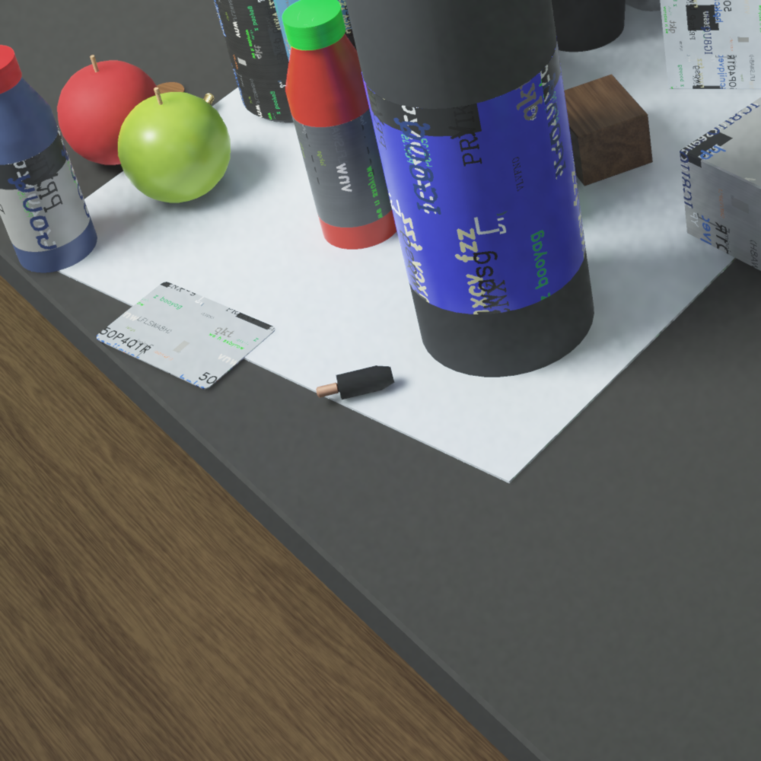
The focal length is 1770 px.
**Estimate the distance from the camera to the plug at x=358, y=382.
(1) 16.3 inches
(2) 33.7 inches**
2

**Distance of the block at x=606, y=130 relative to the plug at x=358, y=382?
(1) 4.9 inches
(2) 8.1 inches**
2

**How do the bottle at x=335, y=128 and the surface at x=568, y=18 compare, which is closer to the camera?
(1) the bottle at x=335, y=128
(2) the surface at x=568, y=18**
1

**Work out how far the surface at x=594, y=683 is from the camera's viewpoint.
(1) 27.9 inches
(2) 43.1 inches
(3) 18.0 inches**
1

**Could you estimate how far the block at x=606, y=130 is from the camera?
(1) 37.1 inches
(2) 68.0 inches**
1

